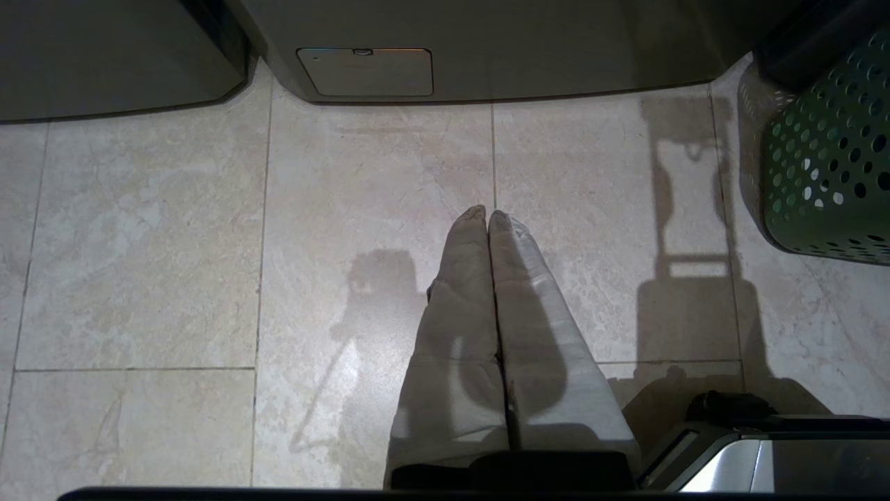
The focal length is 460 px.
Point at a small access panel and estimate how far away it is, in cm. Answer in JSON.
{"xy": [364, 70], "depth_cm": 57.8}
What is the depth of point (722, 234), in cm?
64.5
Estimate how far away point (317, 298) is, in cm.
62.1
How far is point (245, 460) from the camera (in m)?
0.586
